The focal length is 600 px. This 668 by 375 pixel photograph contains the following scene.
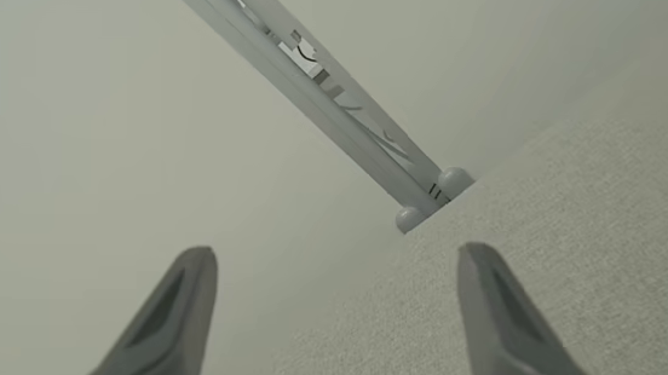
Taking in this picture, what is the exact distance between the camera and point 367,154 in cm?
76.2

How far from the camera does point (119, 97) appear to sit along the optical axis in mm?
733

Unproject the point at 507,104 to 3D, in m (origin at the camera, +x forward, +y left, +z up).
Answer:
(0.727, -0.211, 0.100)

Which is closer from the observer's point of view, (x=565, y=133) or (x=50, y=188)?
(x=565, y=133)

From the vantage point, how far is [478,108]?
732 mm

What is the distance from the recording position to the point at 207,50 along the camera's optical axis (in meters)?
0.705

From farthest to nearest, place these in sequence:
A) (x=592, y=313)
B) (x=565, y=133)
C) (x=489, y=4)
(x=489, y=4) > (x=565, y=133) > (x=592, y=313)

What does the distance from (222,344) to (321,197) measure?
0.964 ft

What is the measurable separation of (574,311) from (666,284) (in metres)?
0.041

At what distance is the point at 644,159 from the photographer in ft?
1.033

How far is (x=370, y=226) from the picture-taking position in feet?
2.626

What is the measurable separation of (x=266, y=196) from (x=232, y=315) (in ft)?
0.674

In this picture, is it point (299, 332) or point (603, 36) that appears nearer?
point (299, 332)

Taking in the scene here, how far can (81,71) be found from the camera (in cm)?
72.1

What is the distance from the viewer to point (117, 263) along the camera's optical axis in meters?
0.841

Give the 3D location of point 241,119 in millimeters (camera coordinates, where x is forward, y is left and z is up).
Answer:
(740, 114, 84)

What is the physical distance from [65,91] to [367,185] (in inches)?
15.40

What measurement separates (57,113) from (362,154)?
1.261 feet

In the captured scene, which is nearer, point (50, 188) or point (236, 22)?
point (236, 22)

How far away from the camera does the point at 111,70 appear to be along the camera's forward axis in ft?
2.360

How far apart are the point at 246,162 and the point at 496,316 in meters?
0.693

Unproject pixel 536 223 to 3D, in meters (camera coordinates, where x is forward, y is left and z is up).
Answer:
(0.345, -0.118, -0.021)

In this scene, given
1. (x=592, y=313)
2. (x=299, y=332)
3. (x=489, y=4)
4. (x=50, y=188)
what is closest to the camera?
(x=592, y=313)
